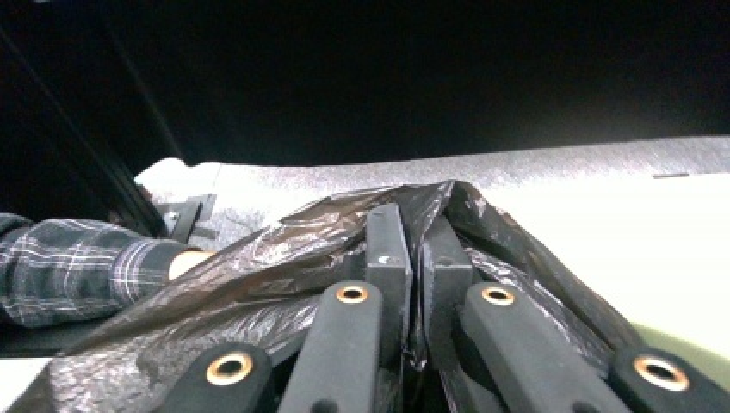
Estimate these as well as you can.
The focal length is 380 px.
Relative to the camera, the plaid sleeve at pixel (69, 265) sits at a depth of 34 cm.
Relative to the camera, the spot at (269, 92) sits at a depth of 112 cm.
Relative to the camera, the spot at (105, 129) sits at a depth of 113 cm.
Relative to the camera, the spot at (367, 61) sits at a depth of 104 cm.
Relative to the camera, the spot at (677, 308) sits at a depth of 35 cm.
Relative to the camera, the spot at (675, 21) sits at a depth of 96 cm.
